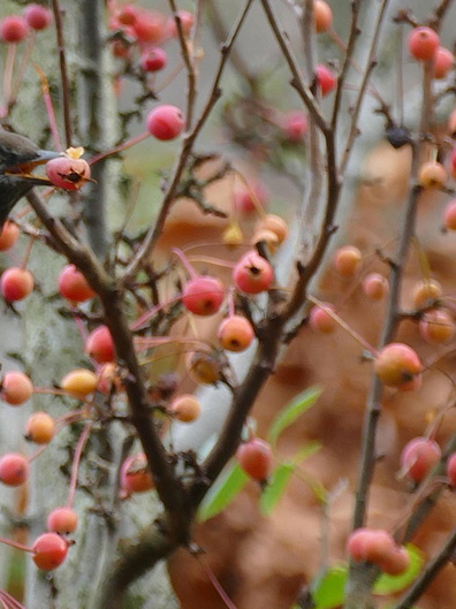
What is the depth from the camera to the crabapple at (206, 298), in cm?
744.0
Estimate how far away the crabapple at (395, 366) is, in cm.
742.4
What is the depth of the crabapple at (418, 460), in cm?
748.4
